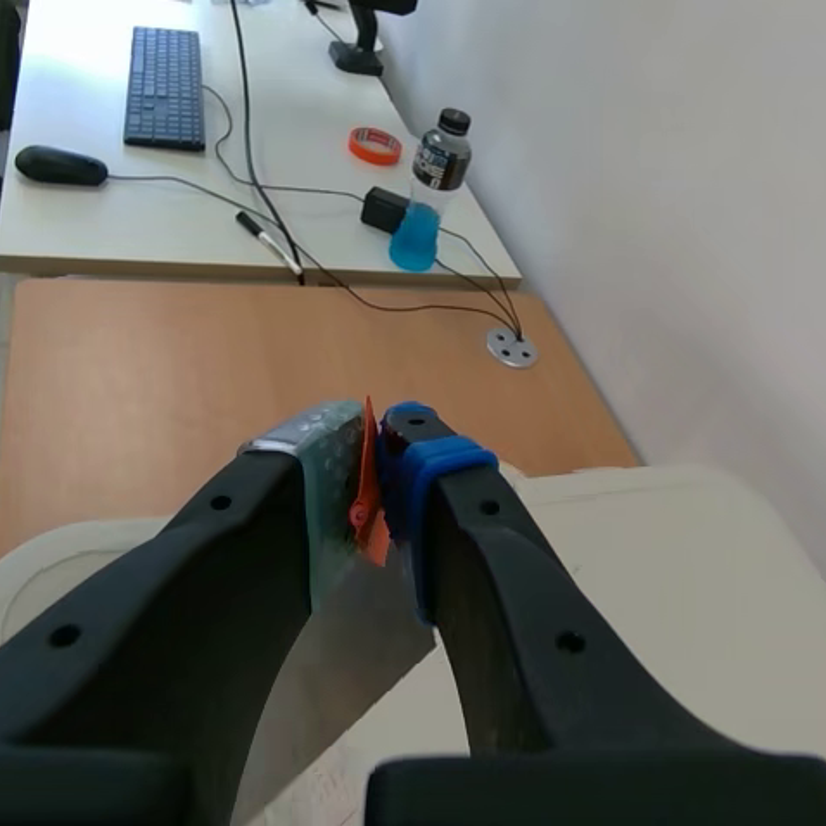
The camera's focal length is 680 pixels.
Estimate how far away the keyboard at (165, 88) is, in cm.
100.6
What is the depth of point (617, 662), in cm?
6.3
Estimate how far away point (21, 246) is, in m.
0.768
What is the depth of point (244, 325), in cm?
80.1
